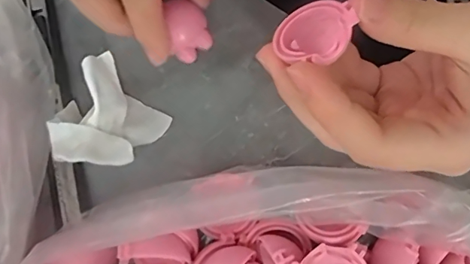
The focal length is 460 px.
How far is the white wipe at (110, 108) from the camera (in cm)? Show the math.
Endpoints: (52, 154), (172, 119)
True size ≈ 5.9 cm
Size in the image = √((172 - 52)² + (154 - 119)²) = 125 px
Distance from the camera = focal length × true size / size in the image = 460 × 5.9 / 125 = 21.7 cm
